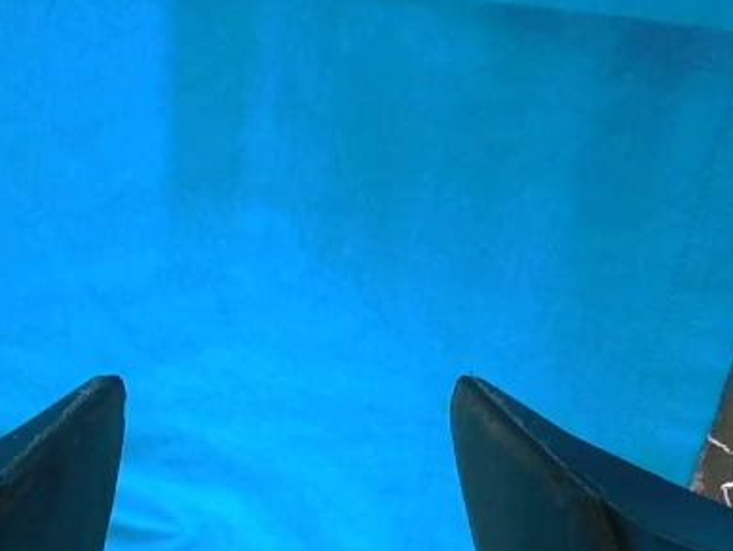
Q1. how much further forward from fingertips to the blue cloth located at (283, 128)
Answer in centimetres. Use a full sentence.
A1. To be level with the blue cloth located at (283, 128), the gripper must still advance 8.0 cm.

